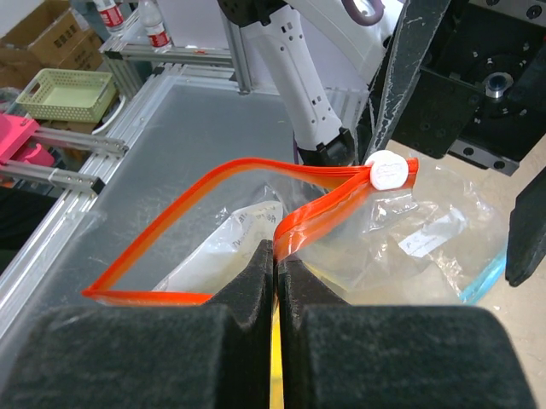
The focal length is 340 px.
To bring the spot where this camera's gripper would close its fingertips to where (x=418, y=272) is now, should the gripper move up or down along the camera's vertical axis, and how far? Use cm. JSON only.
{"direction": "down", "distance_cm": 8.7}

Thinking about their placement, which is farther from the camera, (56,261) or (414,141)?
(56,261)

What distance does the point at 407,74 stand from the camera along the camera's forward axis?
0.565 ft

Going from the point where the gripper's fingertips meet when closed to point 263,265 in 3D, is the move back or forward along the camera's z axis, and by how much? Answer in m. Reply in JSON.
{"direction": "back", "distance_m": 0.042}

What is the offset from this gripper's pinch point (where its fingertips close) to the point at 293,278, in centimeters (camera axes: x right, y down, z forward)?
(0.6, 0.4, -5.3)

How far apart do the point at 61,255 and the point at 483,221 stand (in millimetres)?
786

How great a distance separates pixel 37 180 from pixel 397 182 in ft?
2.781

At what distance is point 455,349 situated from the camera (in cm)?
3.2

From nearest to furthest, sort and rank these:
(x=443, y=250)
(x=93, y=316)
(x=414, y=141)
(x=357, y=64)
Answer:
(x=93, y=316), (x=414, y=141), (x=357, y=64), (x=443, y=250)

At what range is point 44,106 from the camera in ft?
4.186

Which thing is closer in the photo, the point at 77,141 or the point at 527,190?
the point at 527,190

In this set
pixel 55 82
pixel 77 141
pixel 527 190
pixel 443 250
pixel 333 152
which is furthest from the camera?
pixel 55 82

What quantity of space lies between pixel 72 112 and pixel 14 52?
1.250 m

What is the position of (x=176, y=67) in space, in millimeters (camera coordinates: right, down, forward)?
(-293, -405, 952)

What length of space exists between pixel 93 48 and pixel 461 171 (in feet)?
8.781

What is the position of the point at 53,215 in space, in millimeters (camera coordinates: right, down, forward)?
(-475, 13, 698)

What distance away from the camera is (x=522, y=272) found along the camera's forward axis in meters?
0.154

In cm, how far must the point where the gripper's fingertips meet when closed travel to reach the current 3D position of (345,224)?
3.3

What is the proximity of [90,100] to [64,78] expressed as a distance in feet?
0.666

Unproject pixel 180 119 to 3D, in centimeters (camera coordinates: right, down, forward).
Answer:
(-24.1, -21.9, 81.9)

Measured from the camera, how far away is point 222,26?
0.940 meters

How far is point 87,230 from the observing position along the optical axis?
0.671 meters

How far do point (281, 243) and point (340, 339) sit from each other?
8.4cm

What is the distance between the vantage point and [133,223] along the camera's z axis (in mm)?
666

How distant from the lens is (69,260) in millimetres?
638

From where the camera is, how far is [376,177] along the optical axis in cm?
13.4

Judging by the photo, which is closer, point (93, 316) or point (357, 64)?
point (93, 316)
